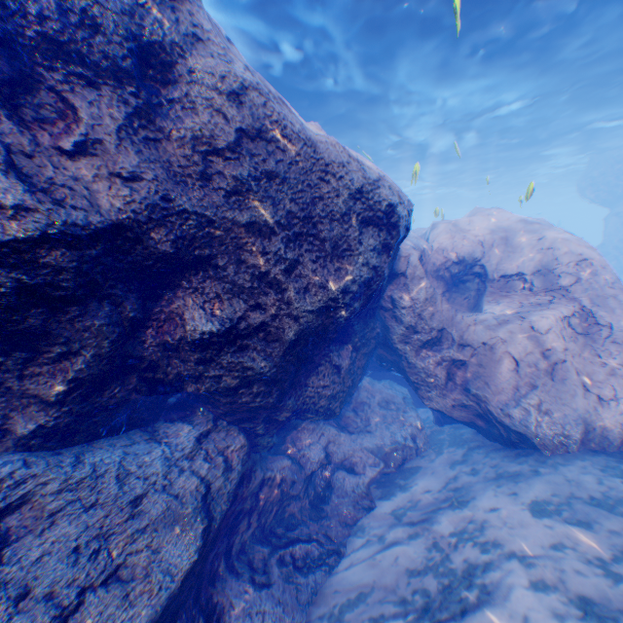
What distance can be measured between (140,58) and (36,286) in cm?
273

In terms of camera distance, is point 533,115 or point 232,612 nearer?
point 232,612

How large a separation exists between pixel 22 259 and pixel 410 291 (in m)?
6.38

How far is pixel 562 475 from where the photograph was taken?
525 centimetres

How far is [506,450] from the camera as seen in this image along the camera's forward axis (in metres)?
6.47

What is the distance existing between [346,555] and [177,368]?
450cm

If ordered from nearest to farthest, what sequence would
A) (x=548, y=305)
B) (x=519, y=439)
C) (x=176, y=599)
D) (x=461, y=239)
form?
(x=176, y=599)
(x=519, y=439)
(x=548, y=305)
(x=461, y=239)

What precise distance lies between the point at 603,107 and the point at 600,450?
20.5 m

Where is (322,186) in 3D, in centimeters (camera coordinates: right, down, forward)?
(16, -180, 448)

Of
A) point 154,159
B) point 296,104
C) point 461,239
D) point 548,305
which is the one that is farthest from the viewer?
point 296,104

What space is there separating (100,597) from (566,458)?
7.27 m

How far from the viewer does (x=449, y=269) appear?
8.92m

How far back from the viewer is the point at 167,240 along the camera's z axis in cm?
357

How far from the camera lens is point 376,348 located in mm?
8195

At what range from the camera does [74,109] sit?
124 inches

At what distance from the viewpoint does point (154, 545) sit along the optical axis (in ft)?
12.2

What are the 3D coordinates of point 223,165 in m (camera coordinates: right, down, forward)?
(-1.08, -1.78, 3.81)

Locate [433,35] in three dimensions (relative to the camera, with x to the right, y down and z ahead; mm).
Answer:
(4075, -9205, 10391)

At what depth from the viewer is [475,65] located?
12273 mm

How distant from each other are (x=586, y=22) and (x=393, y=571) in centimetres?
1657

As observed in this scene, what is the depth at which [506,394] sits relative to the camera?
6457 millimetres

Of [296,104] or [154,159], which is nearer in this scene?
[154,159]

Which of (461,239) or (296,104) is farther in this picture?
(296,104)
